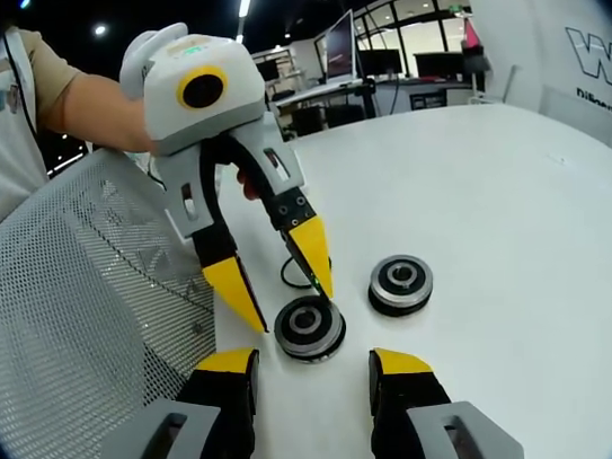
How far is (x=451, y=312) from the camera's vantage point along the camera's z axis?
0.13 metres

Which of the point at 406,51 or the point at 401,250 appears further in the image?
the point at 406,51

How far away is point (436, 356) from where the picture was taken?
0.358 ft

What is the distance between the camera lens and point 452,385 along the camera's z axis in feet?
0.30

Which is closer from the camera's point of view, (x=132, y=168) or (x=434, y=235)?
(x=434, y=235)

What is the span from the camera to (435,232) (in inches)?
7.47

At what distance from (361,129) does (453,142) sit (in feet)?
0.75

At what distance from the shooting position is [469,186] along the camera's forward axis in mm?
233

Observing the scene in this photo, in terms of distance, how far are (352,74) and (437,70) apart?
88.47 inches

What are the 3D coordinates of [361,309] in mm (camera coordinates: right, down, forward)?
(37, 54, 152)

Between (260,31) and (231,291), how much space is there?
4.18 m

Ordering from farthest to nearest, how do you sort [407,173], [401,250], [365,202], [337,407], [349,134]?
1. [349,134]
2. [407,173]
3. [365,202]
4. [401,250]
5. [337,407]

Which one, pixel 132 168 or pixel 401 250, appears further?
pixel 132 168

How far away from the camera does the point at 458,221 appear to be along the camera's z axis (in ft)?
0.63

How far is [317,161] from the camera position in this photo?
391 millimetres

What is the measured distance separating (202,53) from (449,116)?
0.64 meters

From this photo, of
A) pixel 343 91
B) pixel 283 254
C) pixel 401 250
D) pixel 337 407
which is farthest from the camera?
pixel 343 91

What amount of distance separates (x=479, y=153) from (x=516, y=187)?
115mm

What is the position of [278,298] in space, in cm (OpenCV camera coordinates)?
(-2.1, 5.3, 17.9)

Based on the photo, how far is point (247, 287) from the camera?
126 millimetres

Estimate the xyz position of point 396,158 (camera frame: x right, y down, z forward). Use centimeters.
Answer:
(13.6, -10.9, 33.4)

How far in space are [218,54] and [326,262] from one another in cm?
13.5

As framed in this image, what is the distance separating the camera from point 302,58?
10.988 feet
